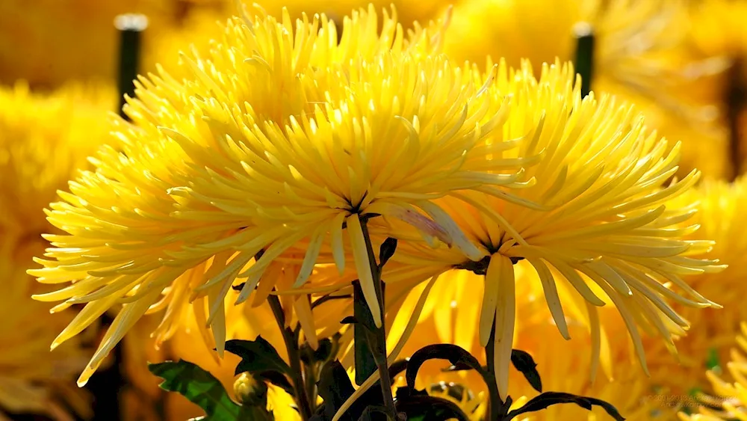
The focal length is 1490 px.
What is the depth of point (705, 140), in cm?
113.0
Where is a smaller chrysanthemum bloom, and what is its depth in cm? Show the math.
Pixel: (574, 217)
Opposite edges: (394, 235), (690, 208)
Size in pixels = √((690 - 394)² + (235 - 208)²) = 297 px
Real size ≈ 9.1 cm
Distance = focal length · real size / size in pixels = 1490 · 9.1 / 297 = 45.7 cm
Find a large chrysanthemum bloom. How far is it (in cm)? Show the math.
Pixel: (199, 154)
Opposite edges: (42, 281), (449, 64)
Size in pixels = √((449 - 42)² + (281 - 64)²) = 461 px
Real size ≈ 14.1 cm
Distance = focal length · real size / size in pixels = 1490 · 14.1 / 461 = 45.6 cm
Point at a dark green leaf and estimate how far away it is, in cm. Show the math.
Pixel: (440, 354)
Opposite edges: (407, 364), (476, 358)
Size in pixels = √((476 - 407)² + (364 - 358)²) = 69 px
Real size ≈ 2.1 cm
Distance = focal length · real size / size in pixels = 1490 · 2.1 / 69 = 45.3 cm
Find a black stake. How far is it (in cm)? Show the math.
Pixel: (129, 52)
Opposite edges: (124, 118), (132, 13)
Size in pixels = √((132 - 124)² + (118 - 13)²) = 105 px
Real size ≈ 5.8 cm
Distance = focal length · real size / size in pixels = 1490 · 5.8 / 105 = 82.3 cm
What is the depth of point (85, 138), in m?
0.88
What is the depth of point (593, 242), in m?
0.45
